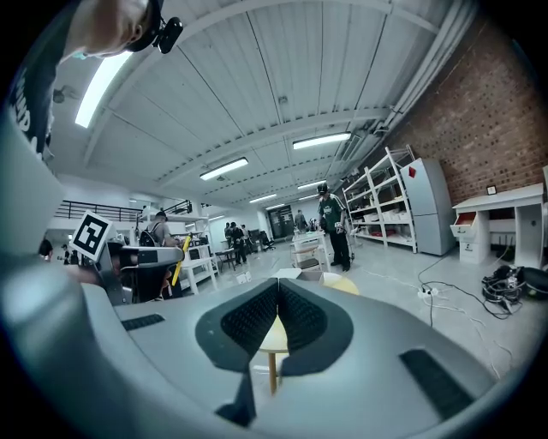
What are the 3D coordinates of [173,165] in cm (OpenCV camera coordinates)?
(-244.3, -123.0, 249.9)

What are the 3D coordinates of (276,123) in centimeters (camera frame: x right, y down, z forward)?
(2.1, -177.8, 215.2)

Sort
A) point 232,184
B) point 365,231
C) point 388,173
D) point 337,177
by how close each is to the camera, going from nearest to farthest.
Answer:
point 388,173, point 365,231, point 232,184, point 337,177

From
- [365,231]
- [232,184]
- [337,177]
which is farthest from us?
[337,177]

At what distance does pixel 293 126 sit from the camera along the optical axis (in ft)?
6.986

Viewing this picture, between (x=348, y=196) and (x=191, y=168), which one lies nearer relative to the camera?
(x=191, y=168)

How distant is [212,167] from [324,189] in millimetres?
2793

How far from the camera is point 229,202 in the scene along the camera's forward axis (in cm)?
519.2

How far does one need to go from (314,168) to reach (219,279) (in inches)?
188.47

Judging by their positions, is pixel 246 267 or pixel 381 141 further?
pixel 246 267

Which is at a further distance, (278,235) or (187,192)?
(278,235)

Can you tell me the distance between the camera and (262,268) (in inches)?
142.87

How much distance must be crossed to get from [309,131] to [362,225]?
136.73 inches

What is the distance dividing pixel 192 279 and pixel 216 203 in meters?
3.552

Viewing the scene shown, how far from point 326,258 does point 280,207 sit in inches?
144.23

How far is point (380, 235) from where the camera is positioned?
9.623 feet

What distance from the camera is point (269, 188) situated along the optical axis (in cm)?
529.1

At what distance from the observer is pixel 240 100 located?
1508mm

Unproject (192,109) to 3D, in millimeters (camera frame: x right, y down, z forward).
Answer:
(-1240, -1604, 1385)

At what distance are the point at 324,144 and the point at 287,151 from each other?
1022 millimetres

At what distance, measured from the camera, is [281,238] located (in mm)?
5499

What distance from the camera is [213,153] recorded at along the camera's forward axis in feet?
7.936

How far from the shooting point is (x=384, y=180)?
9.383 feet
